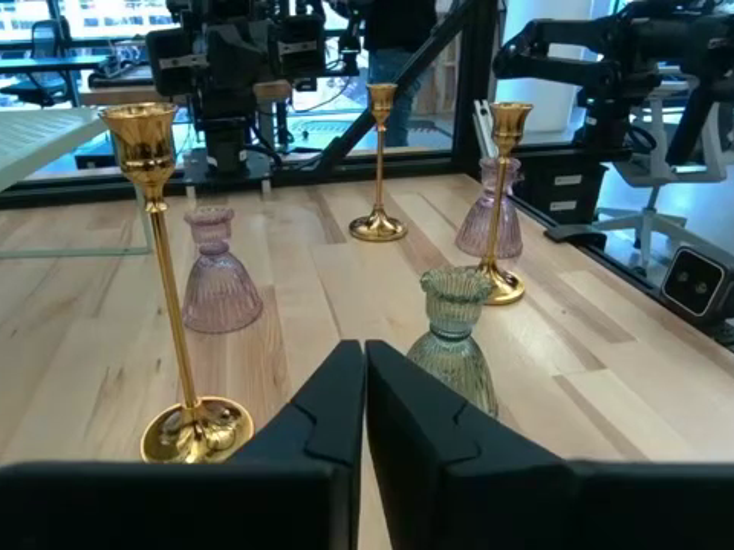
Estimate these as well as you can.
- In a right-to-left scan of the image, is the gold stem at column 155, row 203 met before or after the midpoint?
A: before B: after
- B
- To push the gold stem at column 155, row 203 off the nearer of the photo's left and right edges, which side of it do I poke, left or right?
A: right B: left
- A
